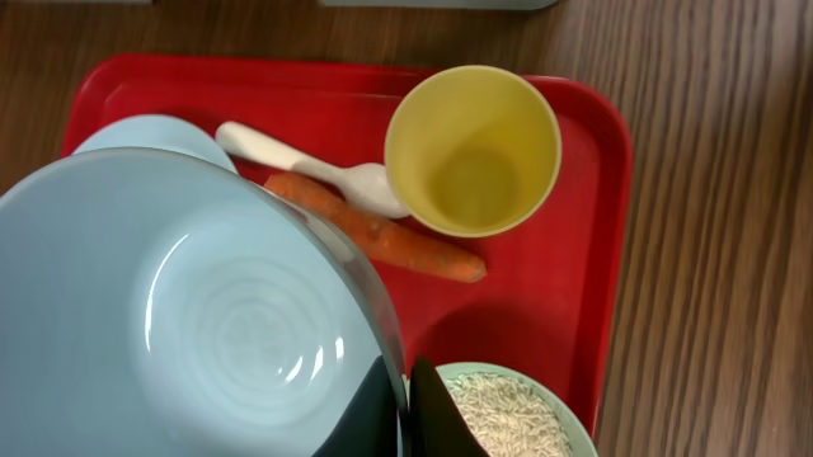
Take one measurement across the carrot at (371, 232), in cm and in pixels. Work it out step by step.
Physical span: about 14.1 cm
Edge pixels: (266, 184), (477, 281)
Span in the image = sqrt((477 - 266)^2 + (281 - 184)^2) = 232 px
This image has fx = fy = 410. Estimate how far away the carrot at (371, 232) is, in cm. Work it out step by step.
Depth = focal length * physical span / span in the image = 410 * 14.1 / 232 = 24.9 cm
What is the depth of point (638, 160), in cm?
24.4
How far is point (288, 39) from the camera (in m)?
0.303
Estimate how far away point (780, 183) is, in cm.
22.7
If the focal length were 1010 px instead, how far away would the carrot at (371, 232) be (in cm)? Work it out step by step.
Depth = focal length * physical span / span in the image = 1010 * 14.1 / 232 = 61.4 cm
